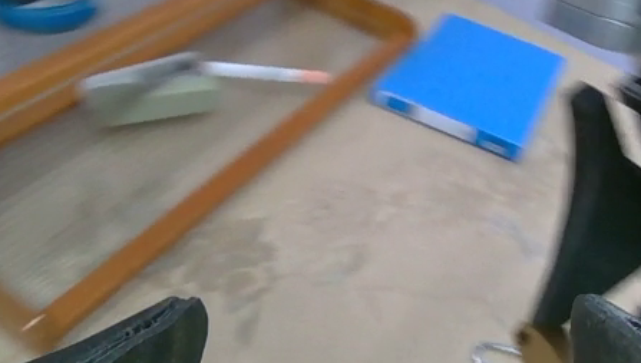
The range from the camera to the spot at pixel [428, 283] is 479 millimeters.
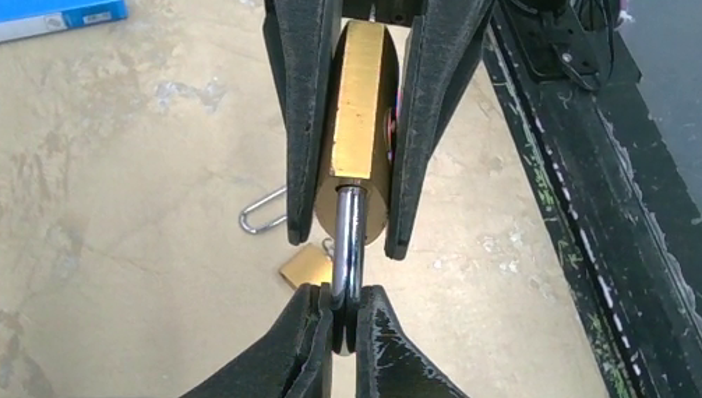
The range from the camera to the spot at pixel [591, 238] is 471 millimeters.
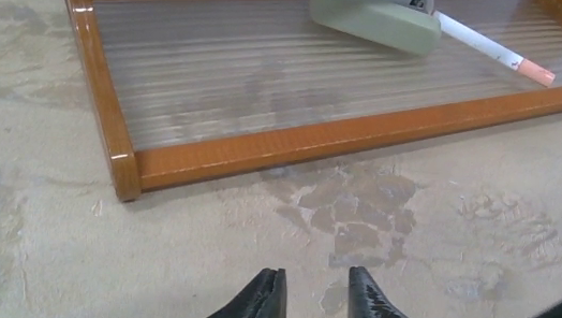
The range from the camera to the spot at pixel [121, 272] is 232 millimeters.
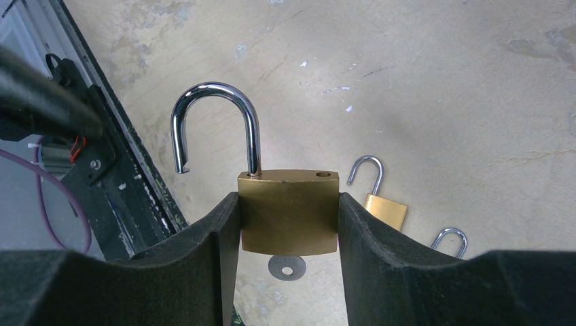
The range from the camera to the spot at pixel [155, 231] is 369 millimeters.
